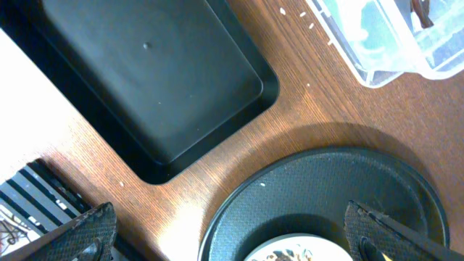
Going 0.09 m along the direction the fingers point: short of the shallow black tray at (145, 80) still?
Yes
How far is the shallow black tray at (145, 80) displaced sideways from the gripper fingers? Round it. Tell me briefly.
For the shallow black tray at (145, 80): 0.10 m to the left.
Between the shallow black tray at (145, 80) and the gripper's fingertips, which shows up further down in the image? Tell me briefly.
In the image, the gripper's fingertips appear further down.
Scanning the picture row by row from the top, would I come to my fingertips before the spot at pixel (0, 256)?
Yes.
